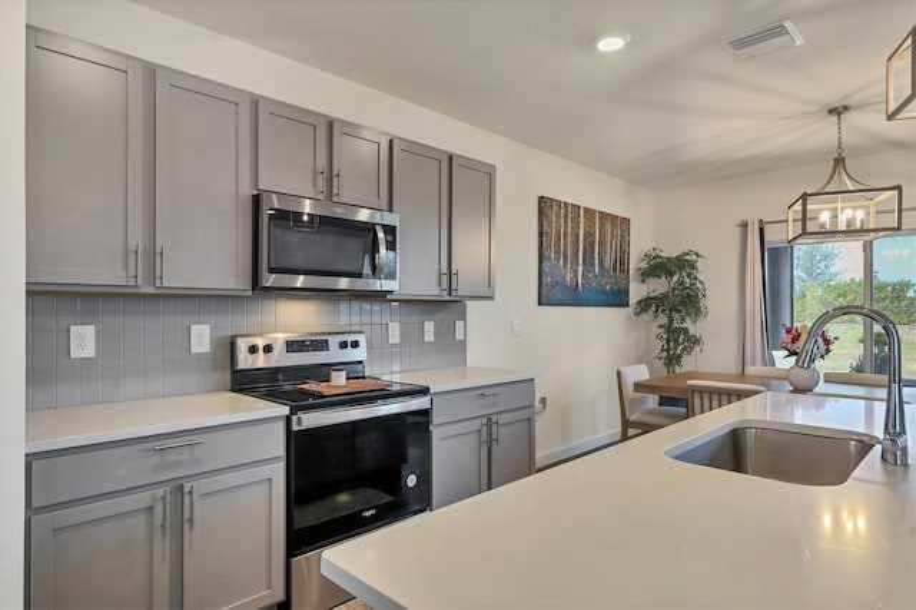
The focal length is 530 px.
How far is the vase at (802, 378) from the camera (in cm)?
284.6
